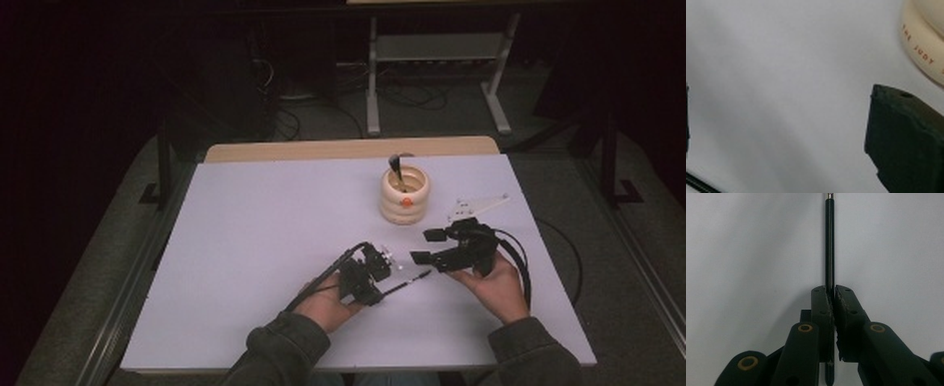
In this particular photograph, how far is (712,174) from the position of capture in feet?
0.587

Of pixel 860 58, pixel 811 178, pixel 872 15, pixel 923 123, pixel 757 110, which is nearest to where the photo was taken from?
pixel 923 123

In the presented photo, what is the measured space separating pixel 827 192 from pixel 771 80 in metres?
0.078

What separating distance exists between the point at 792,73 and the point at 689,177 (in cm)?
9.1

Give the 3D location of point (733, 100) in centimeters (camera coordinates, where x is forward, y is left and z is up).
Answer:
(20.5, 5.2, -0.3)

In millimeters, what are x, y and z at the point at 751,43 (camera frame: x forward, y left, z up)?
(231, 45, 38)

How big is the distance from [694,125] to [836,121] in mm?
86

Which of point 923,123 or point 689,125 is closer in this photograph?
point 923,123

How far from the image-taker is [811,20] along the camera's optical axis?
0.792 feet

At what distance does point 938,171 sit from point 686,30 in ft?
0.703

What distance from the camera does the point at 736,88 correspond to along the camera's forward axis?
8.27 inches

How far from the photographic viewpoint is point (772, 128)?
0.194 meters

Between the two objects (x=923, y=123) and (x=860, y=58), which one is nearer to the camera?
(x=923, y=123)

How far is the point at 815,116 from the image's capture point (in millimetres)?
199

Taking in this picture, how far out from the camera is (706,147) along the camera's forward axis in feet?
0.616

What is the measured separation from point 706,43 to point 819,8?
8.8 cm

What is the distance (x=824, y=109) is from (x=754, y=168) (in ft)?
0.177

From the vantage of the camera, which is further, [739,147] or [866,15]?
[866,15]

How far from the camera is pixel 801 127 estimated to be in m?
0.195

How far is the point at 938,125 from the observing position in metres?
0.083

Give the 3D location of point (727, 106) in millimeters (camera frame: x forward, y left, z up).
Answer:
(203, 55, -6)

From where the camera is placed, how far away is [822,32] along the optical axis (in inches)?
9.23

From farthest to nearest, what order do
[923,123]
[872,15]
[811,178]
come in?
[872,15], [811,178], [923,123]
